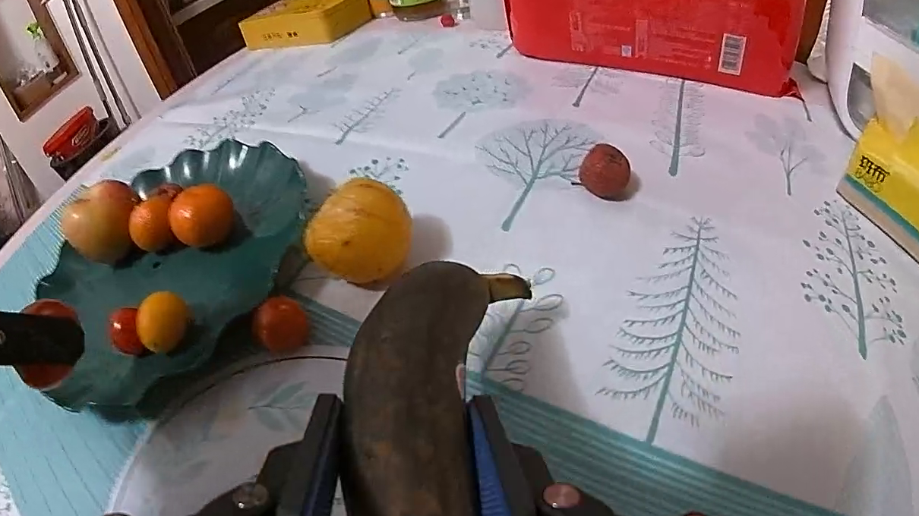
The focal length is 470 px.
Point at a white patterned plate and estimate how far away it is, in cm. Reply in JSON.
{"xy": [220, 432], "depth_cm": 21.0}
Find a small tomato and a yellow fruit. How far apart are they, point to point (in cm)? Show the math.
Small tomato: pixel (281, 324), depth ≈ 22.2 cm
Yellow fruit: pixel (358, 229), depth ≈ 22.0 cm
Offset across the image ≈ 6.0 cm
Depth offset = 22.2 − 22.0 = 0.2 cm
Total distance = √(offset across the image² + depth offset²) = √(6.0² + 0.2²) = 6.0 cm
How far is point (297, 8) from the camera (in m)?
0.56
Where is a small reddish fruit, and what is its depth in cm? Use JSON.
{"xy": [605, 171], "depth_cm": 24.4}
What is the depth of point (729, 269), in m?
0.21
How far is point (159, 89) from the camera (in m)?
1.18
